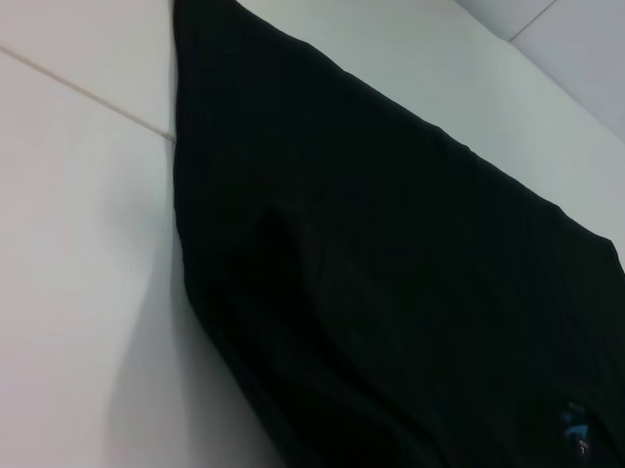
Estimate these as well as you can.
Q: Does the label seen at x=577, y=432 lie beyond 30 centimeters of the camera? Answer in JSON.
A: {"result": true}
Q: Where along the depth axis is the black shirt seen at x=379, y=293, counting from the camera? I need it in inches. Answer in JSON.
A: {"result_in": 13.7}
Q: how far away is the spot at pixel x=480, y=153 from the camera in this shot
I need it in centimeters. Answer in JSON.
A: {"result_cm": 59.6}
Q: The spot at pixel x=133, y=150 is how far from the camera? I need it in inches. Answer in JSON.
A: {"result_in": 11.5}
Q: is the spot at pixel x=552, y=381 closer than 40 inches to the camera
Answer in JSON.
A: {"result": true}
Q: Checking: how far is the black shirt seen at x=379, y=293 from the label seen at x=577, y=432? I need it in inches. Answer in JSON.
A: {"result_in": 6.7}
